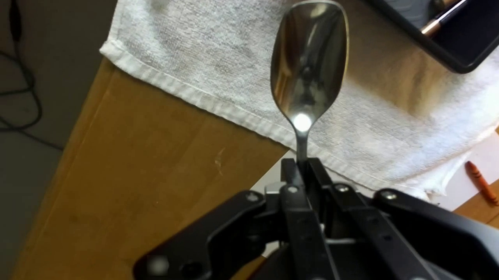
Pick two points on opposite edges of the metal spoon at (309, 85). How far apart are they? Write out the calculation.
Actual span ≈ 3.9 cm
Edge pixels: (270, 79), (338, 91)
Span in pixels = √((338 − 270)² + (91 − 79)²) = 69 px
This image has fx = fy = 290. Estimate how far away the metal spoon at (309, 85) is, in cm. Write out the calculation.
Depth = focal length × actual span / span in pixels = 290 × 3.9 / 69 = 16.4 cm
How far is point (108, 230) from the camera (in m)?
0.32
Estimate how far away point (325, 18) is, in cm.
14.7
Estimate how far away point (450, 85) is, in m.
0.27
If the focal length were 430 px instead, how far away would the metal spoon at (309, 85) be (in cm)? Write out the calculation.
Depth = focal length × actual span / span in pixels = 430 × 3.9 / 69 = 24.3 cm
